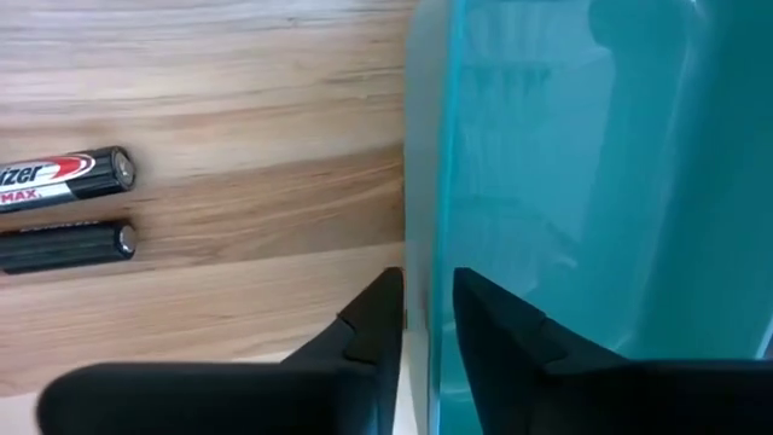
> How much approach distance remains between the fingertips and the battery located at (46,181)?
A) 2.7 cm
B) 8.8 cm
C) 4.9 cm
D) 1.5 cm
D)
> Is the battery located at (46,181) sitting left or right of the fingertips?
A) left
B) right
A)
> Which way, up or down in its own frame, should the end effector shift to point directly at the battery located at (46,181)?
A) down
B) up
B)
